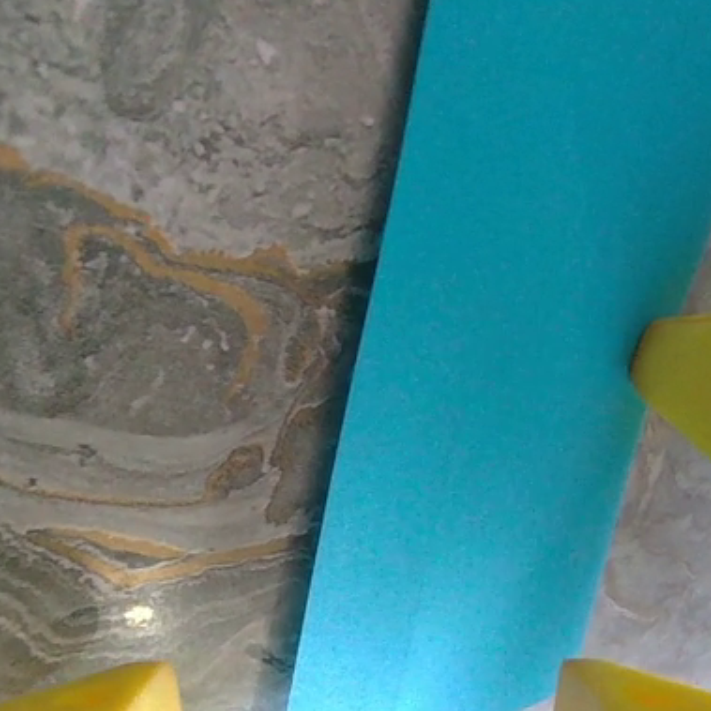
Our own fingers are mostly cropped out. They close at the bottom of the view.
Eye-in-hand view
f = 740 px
how far the blue paper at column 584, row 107 from gripper fingers The gap is 10.1 cm.
